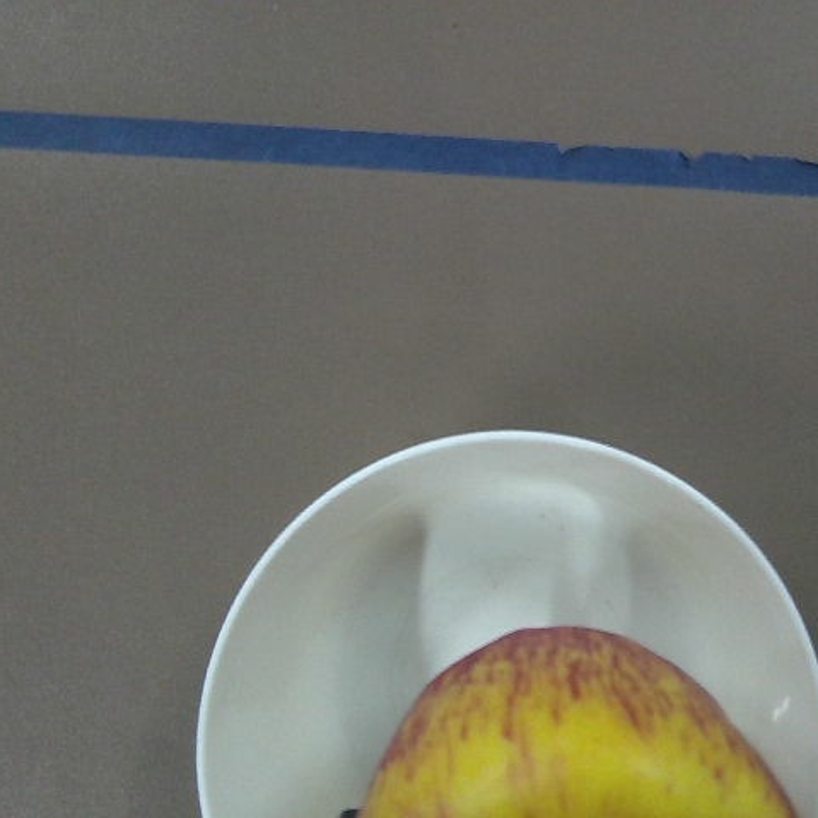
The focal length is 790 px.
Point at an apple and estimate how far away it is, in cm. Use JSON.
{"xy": [559, 723], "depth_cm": 13.3}
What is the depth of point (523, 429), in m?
0.195
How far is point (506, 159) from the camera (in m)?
0.198
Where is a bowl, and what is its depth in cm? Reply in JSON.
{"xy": [463, 540], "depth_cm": 18.2}
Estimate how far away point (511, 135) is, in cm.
19.8
